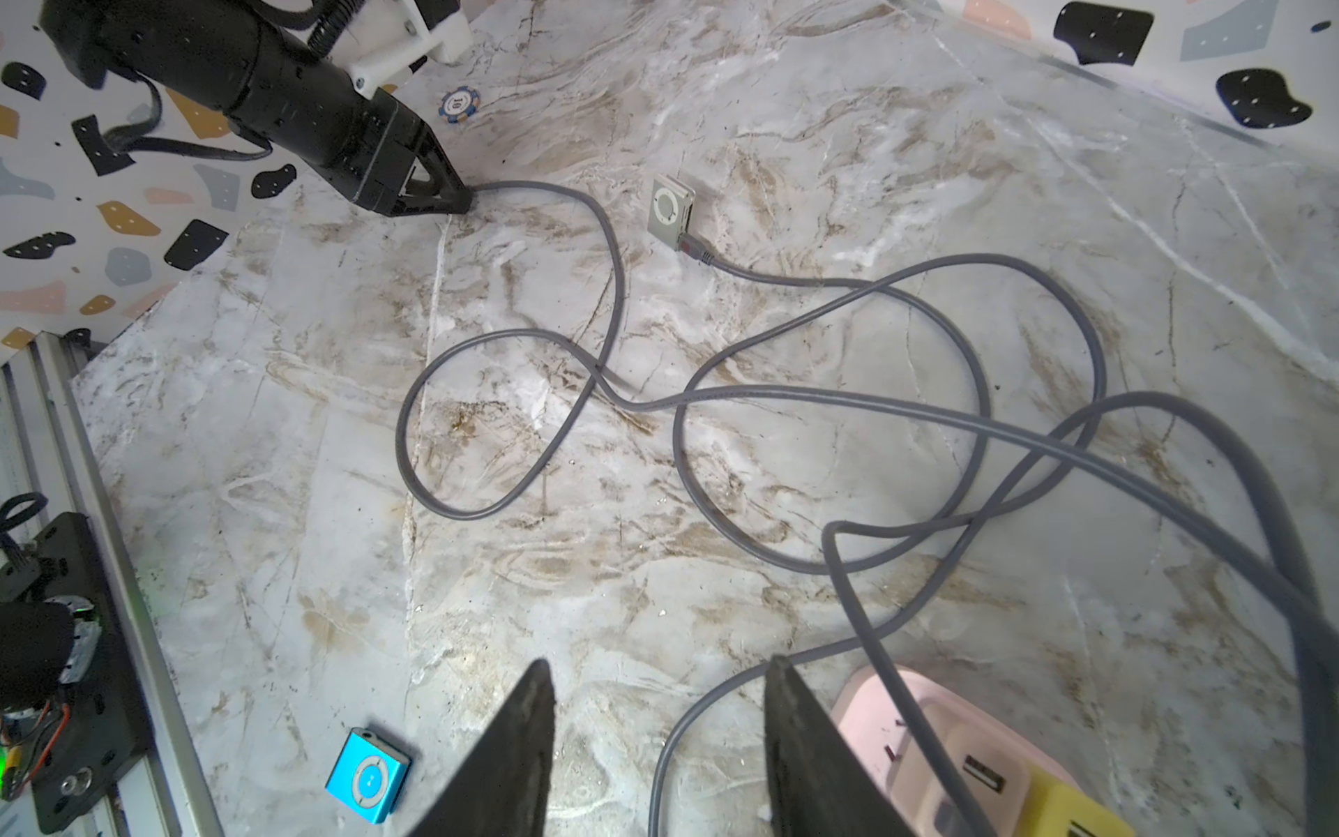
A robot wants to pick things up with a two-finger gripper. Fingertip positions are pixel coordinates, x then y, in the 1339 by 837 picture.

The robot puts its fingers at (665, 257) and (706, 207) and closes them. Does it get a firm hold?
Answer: Yes

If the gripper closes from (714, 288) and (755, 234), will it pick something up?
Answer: No

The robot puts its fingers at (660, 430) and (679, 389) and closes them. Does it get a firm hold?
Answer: No

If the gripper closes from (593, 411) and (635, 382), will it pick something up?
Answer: Yes

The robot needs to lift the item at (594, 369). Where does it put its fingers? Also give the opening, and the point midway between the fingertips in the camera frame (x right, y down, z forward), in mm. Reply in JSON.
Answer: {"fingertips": [[586, 410], [627, 365]], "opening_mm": 39, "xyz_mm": [-35, -17, 310]}

